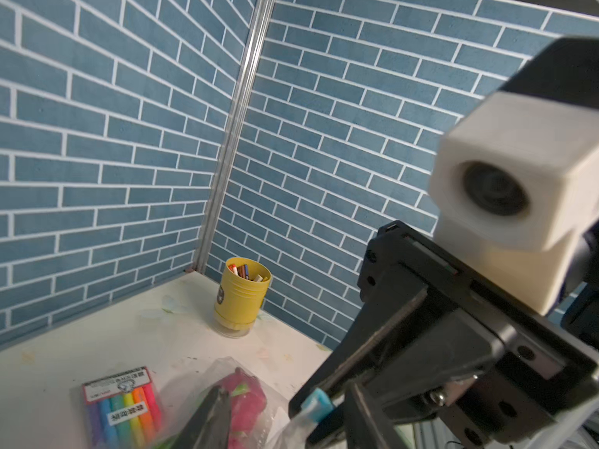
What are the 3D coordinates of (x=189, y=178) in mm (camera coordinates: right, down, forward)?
(-294, -111, 679)

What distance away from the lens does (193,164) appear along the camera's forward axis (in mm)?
674

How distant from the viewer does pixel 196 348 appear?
0.531 meters

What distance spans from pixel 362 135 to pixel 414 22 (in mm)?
231

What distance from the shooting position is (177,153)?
2.000 ft

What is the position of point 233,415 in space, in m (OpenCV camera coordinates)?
(-0.092, 0.246, 0.338)

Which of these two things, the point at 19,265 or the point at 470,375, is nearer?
the point at 470,375

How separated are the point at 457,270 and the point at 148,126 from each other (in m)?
0.579

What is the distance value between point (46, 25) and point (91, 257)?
35.6 cm

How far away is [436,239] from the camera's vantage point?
0.446ft

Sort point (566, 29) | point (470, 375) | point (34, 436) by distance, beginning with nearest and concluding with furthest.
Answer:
point (470, 375)
point (34, 436)
point (566, 29)

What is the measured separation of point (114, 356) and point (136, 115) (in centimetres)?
41.8

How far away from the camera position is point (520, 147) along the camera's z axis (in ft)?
0.232

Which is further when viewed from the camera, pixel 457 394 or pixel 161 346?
pixel 161 346

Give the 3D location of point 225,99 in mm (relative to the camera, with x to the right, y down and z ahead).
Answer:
(-199, -307, 696)

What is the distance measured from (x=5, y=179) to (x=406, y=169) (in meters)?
0.724

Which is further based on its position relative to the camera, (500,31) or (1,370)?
(500,31)

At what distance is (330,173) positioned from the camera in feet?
2.276

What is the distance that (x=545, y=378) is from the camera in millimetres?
97

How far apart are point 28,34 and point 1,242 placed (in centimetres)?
26.9

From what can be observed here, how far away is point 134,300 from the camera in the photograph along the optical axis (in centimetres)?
58.4

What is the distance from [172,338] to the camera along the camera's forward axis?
53.1 centimetres

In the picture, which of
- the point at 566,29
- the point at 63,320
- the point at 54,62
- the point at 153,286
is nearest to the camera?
the point at 54,62
